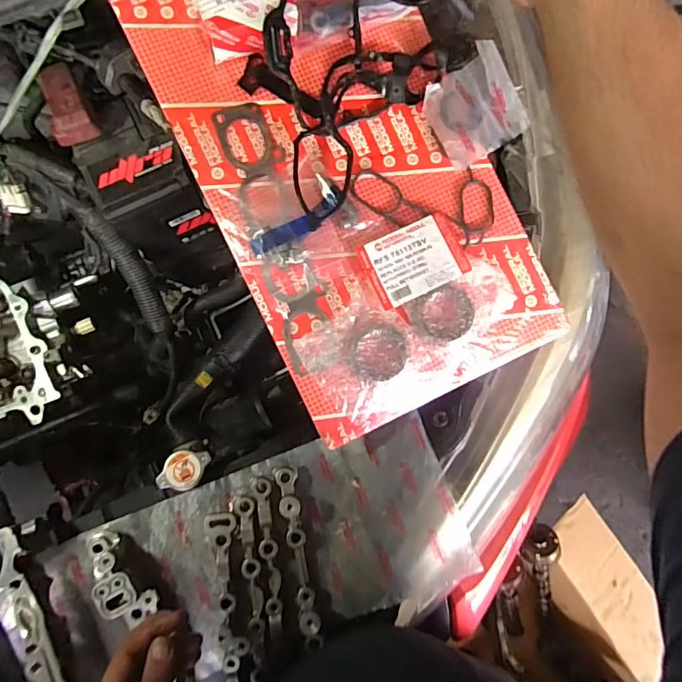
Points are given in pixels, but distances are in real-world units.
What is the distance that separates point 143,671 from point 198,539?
156mm

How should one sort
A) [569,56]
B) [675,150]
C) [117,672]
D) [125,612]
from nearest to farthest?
[675,150]
[569,56]
[117,672]
[125,612]

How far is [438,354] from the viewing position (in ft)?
1.613

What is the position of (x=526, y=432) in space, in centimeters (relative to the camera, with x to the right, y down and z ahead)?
(20.5, 10.2, 53.4)

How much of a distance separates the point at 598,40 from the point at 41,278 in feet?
2.915

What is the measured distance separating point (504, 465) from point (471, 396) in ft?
0.279

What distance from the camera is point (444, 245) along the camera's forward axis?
1.611 ft

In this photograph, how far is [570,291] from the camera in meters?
0.521

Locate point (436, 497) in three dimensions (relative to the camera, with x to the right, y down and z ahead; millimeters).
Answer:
(99, 164, 503)

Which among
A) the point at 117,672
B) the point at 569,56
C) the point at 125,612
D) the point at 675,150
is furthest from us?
the point at 125,612

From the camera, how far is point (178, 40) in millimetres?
479

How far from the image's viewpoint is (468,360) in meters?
0.500

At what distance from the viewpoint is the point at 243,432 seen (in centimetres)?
59.1

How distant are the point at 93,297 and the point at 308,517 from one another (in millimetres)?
508

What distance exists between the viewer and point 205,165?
1.572 ft

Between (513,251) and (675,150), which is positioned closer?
(675,150)

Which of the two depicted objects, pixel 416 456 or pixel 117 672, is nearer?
pixel 117 672

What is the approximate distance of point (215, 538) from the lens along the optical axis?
0.506 metres

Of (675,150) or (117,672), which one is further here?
(117,672)

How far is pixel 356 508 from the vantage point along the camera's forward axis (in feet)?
1.713

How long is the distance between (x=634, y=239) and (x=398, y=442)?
0.318m

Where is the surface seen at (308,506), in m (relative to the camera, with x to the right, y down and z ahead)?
(-0.036, 0.182, 0.531)

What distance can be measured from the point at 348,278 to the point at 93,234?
0.306m
